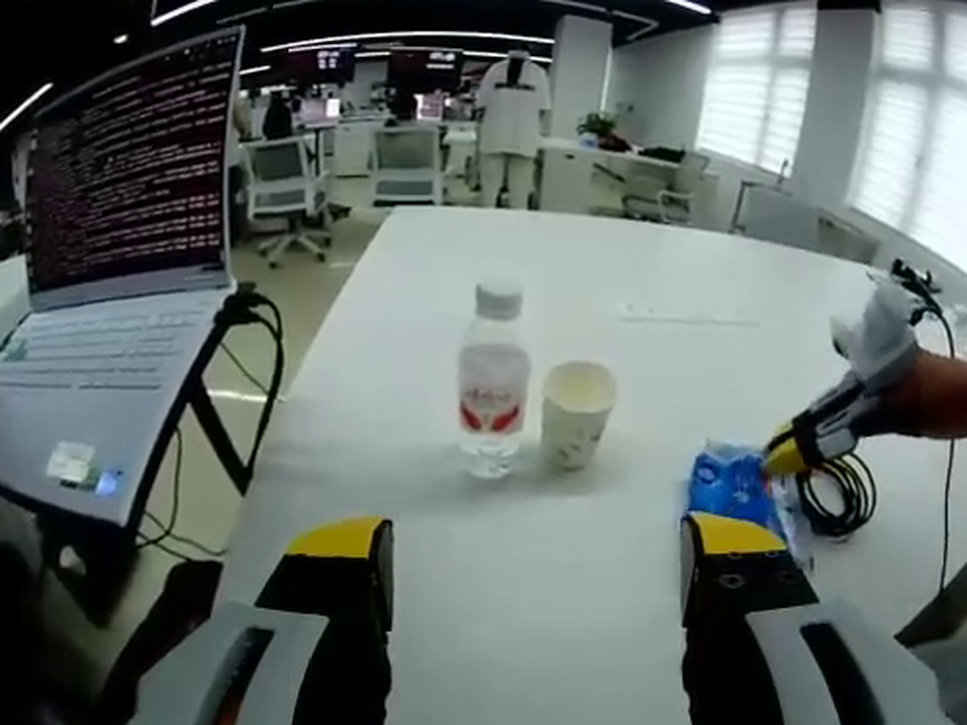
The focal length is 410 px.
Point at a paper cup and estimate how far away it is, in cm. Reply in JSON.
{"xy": [580, 414], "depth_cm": 32.8}
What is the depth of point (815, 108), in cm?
248.8
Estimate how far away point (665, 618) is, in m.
0.249
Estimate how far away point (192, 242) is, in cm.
26.0
